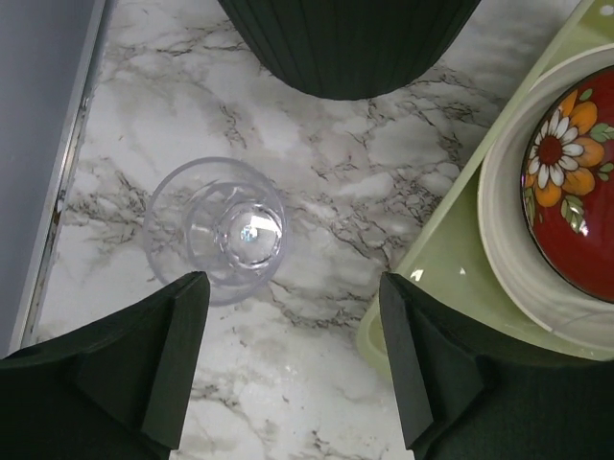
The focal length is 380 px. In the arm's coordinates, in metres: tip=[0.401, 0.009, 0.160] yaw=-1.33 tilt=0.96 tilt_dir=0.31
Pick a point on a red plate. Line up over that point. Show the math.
Red plate: at (568, 167)
Where the gripper would land: (319, 274)
Error right in the image ≈ 0.174 m
Error up in the image ≈ 0.074 m
Image right, in the arm's axes = (cos(yaw), sin(yaw)) = (cos(-1.33), sin(-1.33)) = (0.238, -0.971)
Image up, in the arm's axes = (-sin(yaw), cos(yaw)) = (0.971, 0.238)
Move = error right × image right + error up × image up = 0.174 × (0.238, -0.971) + 0.074 × (0.971, 0.238) = (0.113, -0.151) m
Target = tip + move = (0.401, 0.009) + (0.113, -0.151) = (0.514, -0.142) m
Distance to move = √(0.113² + (-0.151)²) = 0.189 m
Lined up before the move (within 0.02 m)? 0.189 ≥ 0.02, so no
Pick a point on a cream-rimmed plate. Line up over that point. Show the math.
Cream-rimmed plate: at (563, 310)
Where the gripper would land: (319, 274)
Error right in the image ≈ 0.170 m
Error up in the image ≈ -0.025 m
Image right, in the arm's axes = (cos(yaw), sin(yaw)) = (cos(-1.33), sin(-1.33)) = (0.238, -0.971)
Image up, in the arm's axes = (-sin(yaw), cos(yaw)) = (0.971, 0.238)
Move = error right × image right + error up × image up = 0.170 × (0.238, -0.971) + (-0.025) × (0.971, 0.238) = (0.016, -0.171) m
Target = tip + move = (0.401, 0.009) + (0.016, -0.171) = (0.417, -0.162) m
Distance to move = √(0.016² + (-0.171)²) = 0.172 m
Lined up before the move (within 0.02 m)? 0.172 ≥ 0.02, so no
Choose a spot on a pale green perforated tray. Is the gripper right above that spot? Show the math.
Pale green perforated tray: at (446, 249)
Where the gripper would land: (319, 274)
Error right in the image ≈ 0.096 m
Error up in the image ≈ 0.019 m
Image right, in the arm's axes = (cos(yaw), sin(yaw)) = (cos(-1.33), sin(-1.33)) = (0.238, -0.971)
Image up, in the arm's axes = (-sin(yaw), cos(yaw)) = (0.971, 0.238)
Move = error right × image right + error up × image up = 0.096 × (0.238, -0.971) + 0.019 × (0.971, 0.238) = (0.041, -0.089) m
Target = tip + move = (0.401, 0.009) + (0.041, -0.089) = (0.442, -0.080) m
Distance to move = √(0.041² + (-0.089)²) = 0.098 m
Lined up (within 0.02 m)? 0.098 ≥ 0.02, so no
